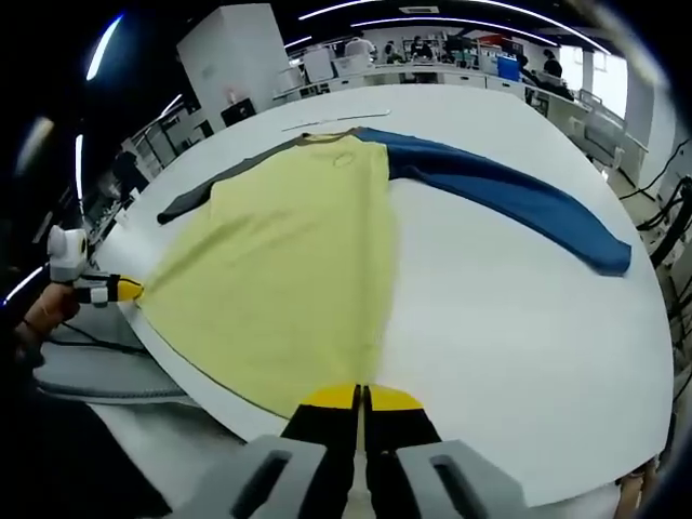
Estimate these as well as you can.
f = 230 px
Q1. Which of the blue sleeve seen at (x=519, y=200) and the spot at pixel (x=229, y=434) is the camera farther from?
A1. blue sleeve seen at (x=519, y=200)

Q2. Please tell me the depth of the spot at pixel (x=281, y=117) as seen from the camera. Measure in inches. Just the number.
A2. 26.3

Q3. What's the camera depth reading for the spot at pixel (x=237, y=281) (inches)? Just the number.
A3. 7.6

Q4. Estimate depth: the spot at pixel (x=196, y=205). Measure in inches. Just the number.
A4. 13.8

Q5. Distance from camera: which is greater, the spot at pixel (x=304, y=185) or the spot at pixel (x=306, y=311)?
A5. spot at pixel (x=304, y=185)

